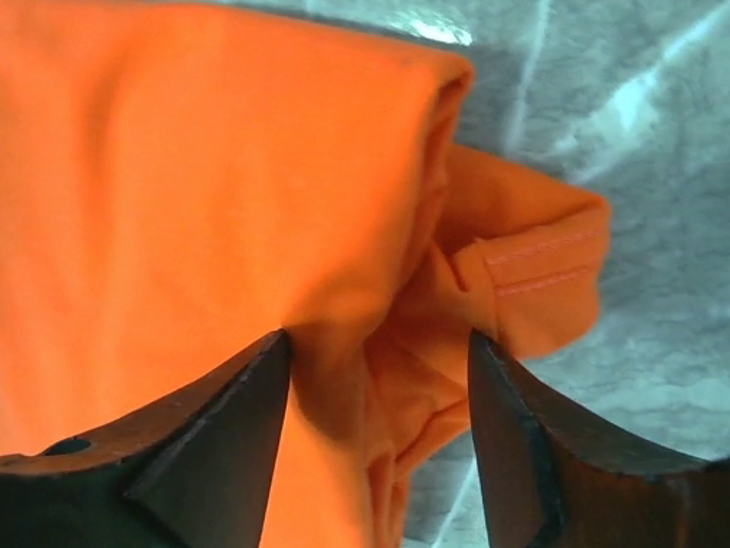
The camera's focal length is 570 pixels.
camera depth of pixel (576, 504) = 2.4 inches
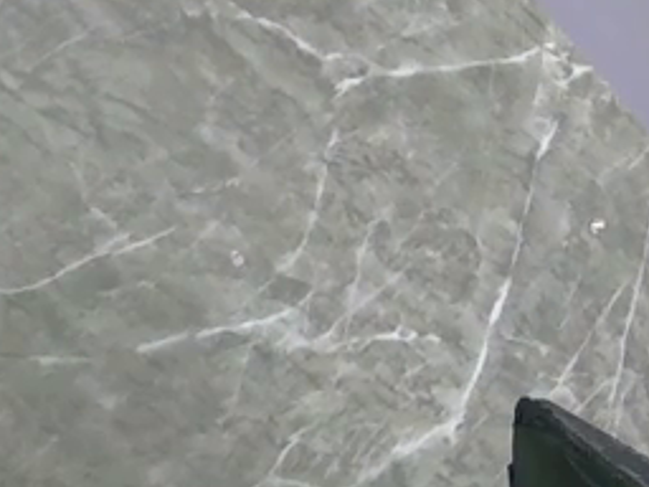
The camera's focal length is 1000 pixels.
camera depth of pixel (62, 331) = 15.6 inches
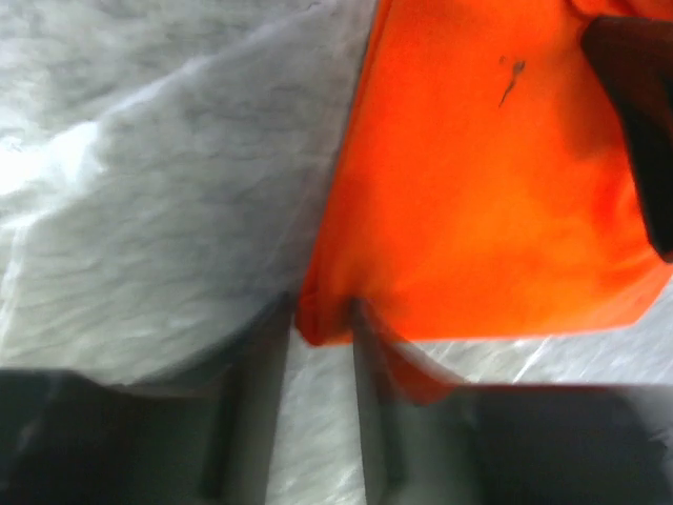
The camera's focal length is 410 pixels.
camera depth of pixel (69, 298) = 4.7 inches
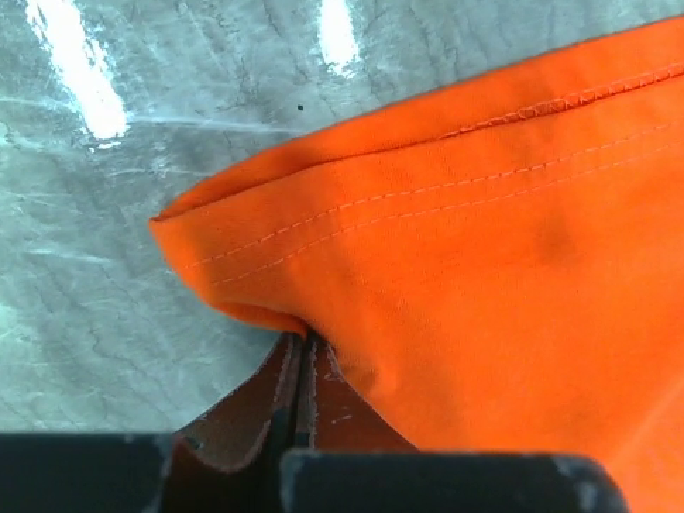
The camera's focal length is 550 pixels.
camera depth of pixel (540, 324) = 6.1 inches
